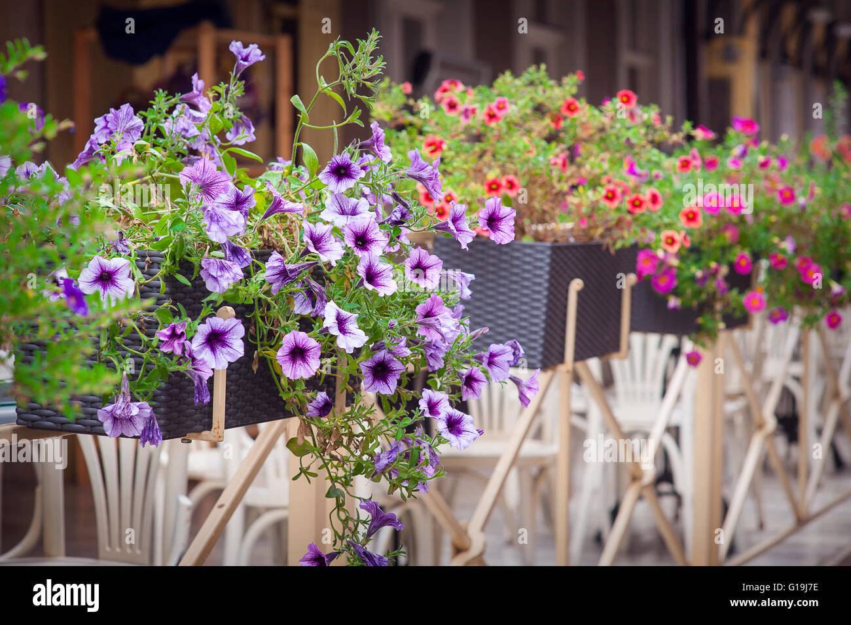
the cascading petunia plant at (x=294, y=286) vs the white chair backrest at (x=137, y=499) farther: the white chair backrest
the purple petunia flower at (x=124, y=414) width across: 0.06 m
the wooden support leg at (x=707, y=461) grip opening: 0.06 m
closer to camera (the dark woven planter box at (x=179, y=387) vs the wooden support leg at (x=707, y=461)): the dark woven planter box
